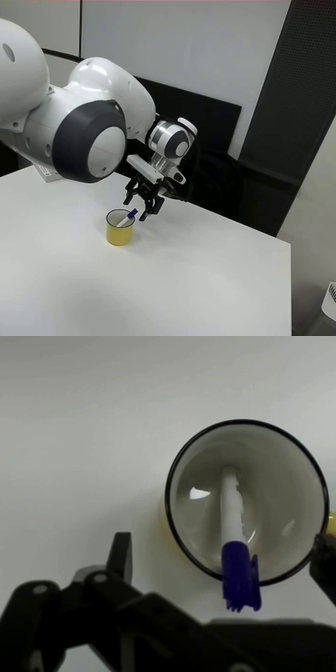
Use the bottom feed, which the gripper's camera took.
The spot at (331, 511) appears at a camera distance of 29 cm.
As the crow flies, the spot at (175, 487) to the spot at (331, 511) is 16 cm.
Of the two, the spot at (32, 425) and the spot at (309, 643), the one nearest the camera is the spot at (309, 643).
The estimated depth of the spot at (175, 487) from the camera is 20 cm.
